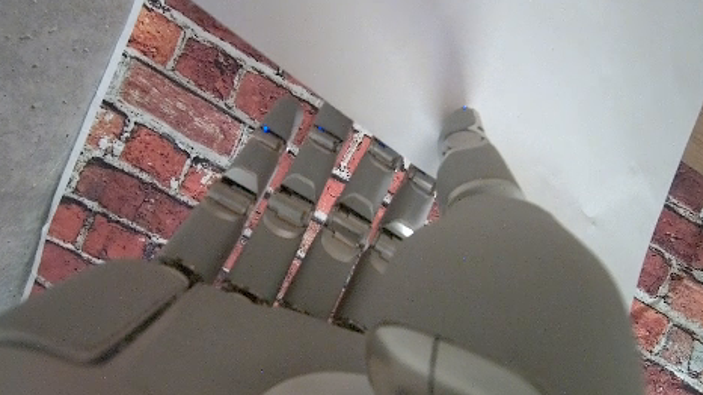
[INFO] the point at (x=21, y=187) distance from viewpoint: 43 centimeters
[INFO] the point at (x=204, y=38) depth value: 49 centimeters
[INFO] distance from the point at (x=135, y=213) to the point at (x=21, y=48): 21 centimeters
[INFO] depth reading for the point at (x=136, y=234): 49 centimeters
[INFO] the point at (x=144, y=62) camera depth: 49 centimeters
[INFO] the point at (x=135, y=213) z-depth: 49 centimeters
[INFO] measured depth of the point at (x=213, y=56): 50 centimeters
